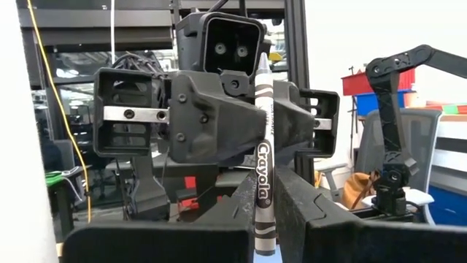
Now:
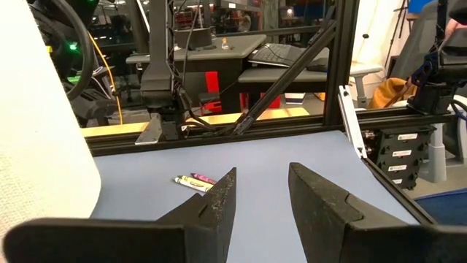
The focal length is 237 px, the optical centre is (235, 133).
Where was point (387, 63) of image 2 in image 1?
[352, 154]
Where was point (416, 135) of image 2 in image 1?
hidden
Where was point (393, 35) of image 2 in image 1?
[351, 131]
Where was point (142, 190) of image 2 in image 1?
out of view
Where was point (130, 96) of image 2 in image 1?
[104, 193]
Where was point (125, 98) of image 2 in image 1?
[97, 196]
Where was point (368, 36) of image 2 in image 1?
hidden
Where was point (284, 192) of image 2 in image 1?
out of view
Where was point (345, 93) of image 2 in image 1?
hidden
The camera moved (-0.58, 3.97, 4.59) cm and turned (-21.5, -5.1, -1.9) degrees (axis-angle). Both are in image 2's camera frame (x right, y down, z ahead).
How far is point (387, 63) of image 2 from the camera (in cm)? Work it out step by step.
In image 1: (352, 154)
Lens distortion: small
Corrected for the turn = (352, 154) rotated by (21.5, 5.1, 1.9) degrees = (385, 66)
Disparity in y = 66 - 63 = 3 px, too small to triangulate
Estimated depth ≈ 263.9 cm
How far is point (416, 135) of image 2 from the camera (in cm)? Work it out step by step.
In image 1: hidden, so can't triangulate
Estimated depth ≈ 53.8 cm
